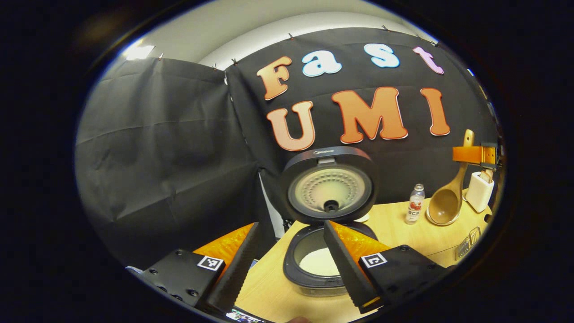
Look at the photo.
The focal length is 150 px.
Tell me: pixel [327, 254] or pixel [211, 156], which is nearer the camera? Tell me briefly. Of pixel [327, 254] and pixel [211, 156], the one in front from the camera's view is pixel [327, 254].
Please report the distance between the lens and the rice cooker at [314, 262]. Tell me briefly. Relative to the camera, the rice cooker at [314, 262] sits at a depth of 32.9 cm.
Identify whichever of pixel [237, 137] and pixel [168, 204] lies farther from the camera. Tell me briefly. Of the pair pixel [237, 137] and pixel [168, 204], the one farther out is pixel [237, 137].
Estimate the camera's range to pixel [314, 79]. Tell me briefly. Relative to the camera, pixel [314, 79] sits at a depth of 70.3 cm.
